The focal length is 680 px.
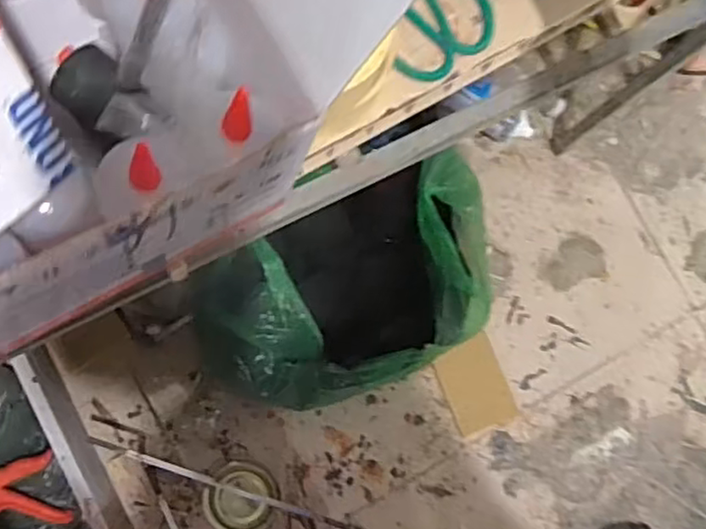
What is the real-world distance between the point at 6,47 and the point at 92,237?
0.091m

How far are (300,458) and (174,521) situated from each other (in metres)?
0.200

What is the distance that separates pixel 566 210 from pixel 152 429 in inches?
28.40

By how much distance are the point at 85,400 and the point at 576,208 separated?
2.643ft

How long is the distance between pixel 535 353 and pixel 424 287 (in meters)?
0.316

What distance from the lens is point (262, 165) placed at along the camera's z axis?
1.205ft

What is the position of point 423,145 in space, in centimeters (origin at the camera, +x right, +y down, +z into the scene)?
(5.5, -9.4, 57.2)

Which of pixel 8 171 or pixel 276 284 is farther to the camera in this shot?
pixel 276 284

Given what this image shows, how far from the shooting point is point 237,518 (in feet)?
2.729

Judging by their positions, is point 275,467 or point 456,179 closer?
point 456,179

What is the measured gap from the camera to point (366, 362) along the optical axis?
81.2 centimetres

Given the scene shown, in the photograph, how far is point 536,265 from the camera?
42.82 inches

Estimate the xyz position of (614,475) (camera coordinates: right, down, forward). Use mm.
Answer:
(397, 326, 1045)

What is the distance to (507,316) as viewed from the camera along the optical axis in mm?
1066

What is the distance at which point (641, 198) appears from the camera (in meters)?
1.152

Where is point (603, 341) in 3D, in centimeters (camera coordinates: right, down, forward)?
(38.6, 12.5, 108.5)

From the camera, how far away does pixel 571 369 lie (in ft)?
3.513

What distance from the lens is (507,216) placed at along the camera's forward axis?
1101 millimetres

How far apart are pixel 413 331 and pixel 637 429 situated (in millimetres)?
466

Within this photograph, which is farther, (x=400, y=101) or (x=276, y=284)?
(x=276, y=284)

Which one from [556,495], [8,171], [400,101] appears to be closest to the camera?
[8,171]

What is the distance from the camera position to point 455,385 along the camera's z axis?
1.024 metres

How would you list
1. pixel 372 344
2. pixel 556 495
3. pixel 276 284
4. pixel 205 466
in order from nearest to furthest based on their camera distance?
pixel 276 284 → pixel 372 344 → pixel 205 466 → pixel 556 495
